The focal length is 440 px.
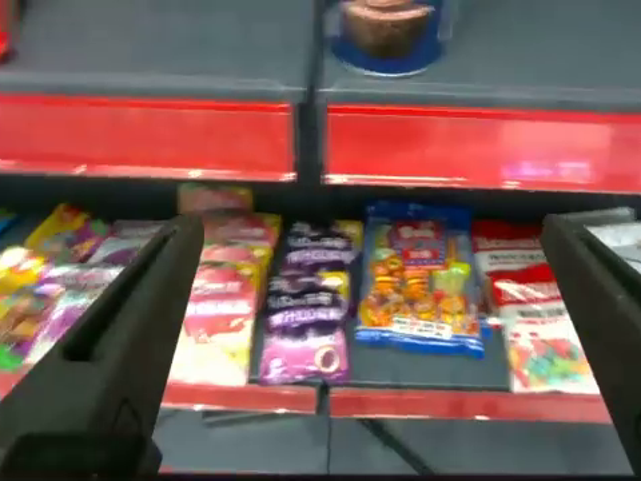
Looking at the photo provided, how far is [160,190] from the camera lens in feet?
2.313

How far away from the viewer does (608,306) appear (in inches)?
3.64

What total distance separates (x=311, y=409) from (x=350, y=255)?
0.713ft

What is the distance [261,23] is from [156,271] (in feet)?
0.709

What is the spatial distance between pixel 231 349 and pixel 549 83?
465mm

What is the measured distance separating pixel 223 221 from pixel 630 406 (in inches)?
25.27

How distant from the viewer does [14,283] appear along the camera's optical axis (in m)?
0.641

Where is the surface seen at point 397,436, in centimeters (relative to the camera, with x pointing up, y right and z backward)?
(-39.7, 15.4, -86.8)

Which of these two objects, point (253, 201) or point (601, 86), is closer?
point (601, 86)

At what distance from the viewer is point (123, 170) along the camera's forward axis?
0.242m

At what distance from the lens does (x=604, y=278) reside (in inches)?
3.78

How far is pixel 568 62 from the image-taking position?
0.753ft

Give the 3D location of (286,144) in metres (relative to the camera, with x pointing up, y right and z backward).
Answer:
(0.048, -0.018, -0.226)

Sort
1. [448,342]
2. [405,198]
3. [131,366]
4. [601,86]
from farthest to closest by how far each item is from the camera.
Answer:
[405,198] > [448,342] > [601,86] > [131,366]

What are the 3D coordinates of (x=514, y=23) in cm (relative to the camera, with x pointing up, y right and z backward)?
(13.1, 11.7, -26.1)

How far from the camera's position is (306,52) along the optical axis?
0.241m

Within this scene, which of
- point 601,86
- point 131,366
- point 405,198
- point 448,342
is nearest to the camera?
point 131,366

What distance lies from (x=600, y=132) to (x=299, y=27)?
0.175m

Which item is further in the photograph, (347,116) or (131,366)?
(347,116)

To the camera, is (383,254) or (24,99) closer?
(24,99)

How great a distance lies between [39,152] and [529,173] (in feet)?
0.853

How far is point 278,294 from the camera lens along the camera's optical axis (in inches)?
24.01

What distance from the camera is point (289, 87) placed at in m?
0.220
